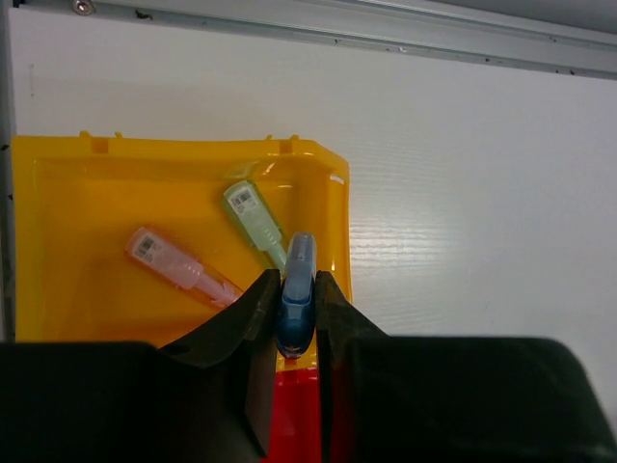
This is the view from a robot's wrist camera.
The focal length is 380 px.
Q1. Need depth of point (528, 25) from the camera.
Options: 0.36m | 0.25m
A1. 0.36m

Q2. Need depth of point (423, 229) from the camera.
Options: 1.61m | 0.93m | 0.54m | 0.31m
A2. 0.31m

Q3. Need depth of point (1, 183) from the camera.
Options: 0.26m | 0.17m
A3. 0.26m

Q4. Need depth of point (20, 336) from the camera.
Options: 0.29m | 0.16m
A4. 0.16m

